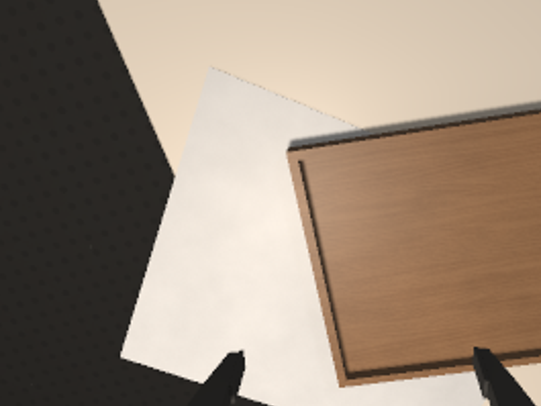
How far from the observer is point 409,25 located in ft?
1.16

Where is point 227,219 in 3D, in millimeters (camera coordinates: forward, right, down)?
(439, -32, 13)

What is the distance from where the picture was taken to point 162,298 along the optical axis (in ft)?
1.57

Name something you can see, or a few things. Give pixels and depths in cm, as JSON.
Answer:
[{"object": "tray", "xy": [482, 239], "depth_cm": 40.5}]

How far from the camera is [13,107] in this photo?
1295 millimetres

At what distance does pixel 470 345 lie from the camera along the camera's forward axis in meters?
0.45

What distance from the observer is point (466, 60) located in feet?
1.17

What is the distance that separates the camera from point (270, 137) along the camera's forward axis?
1.328ft

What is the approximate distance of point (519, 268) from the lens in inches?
16.12

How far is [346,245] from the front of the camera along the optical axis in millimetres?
427
